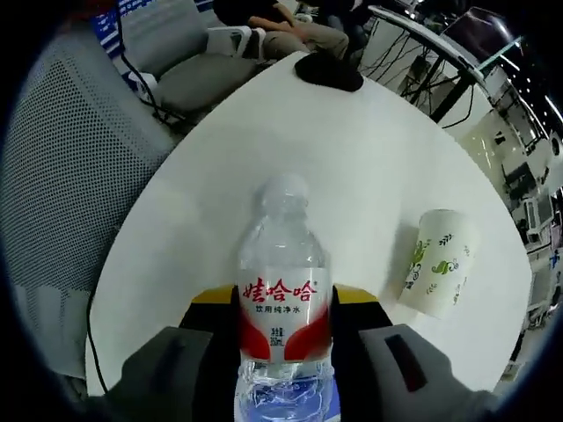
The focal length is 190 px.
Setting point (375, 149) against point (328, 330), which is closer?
point (328, 330)

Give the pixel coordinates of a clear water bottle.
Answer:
(283, 308)

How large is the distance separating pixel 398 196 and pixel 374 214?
0.039 meters

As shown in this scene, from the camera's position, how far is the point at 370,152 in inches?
7.08

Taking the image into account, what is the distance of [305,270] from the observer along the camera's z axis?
91 mm

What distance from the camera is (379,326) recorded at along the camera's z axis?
0.060m

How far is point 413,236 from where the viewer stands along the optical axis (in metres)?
0.153

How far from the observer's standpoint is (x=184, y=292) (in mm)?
122

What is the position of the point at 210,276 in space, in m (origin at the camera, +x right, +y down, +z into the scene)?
(-0.057, 0.053, 0.129)

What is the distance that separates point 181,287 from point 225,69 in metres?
1.050

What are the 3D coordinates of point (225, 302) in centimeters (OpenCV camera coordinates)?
(-3.0, 4.9, 8.3)

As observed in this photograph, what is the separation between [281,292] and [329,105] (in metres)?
0.209

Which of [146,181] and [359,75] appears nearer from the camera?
[146,181]

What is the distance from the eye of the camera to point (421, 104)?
1.289 meters

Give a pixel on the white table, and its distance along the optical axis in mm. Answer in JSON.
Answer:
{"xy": [369, 158], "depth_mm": 177}

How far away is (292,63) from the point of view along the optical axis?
0.231 meters

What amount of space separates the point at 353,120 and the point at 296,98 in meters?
0.074

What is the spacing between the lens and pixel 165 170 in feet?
0.507

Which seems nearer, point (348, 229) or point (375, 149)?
point (348, 229)
